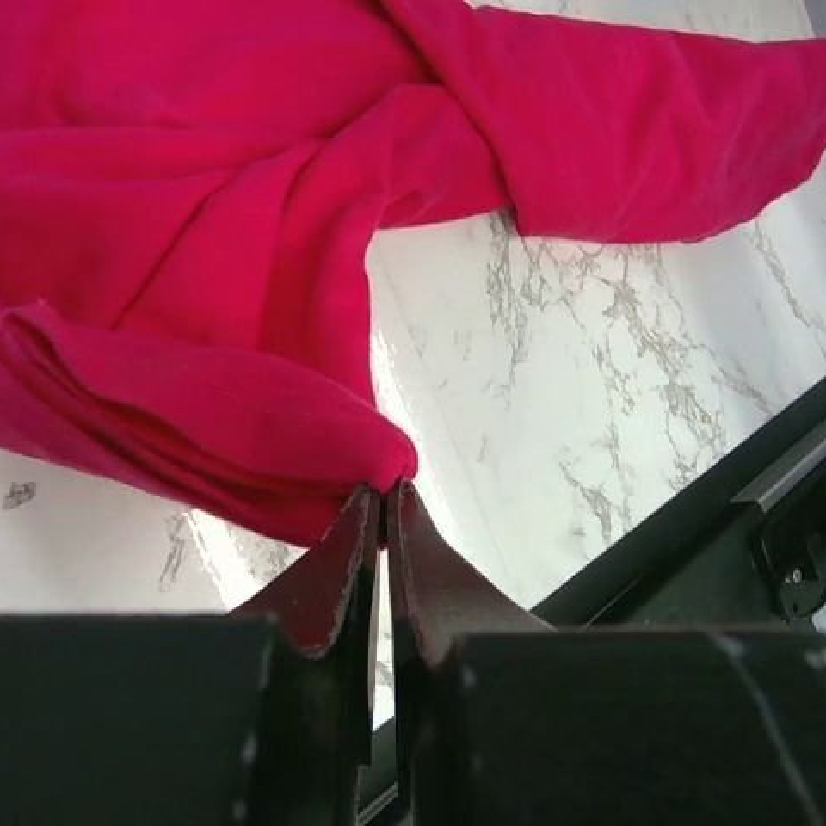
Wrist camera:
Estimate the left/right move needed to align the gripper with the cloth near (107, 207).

Left by 8.8 cm.

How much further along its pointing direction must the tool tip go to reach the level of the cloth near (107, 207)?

10.6 cm.

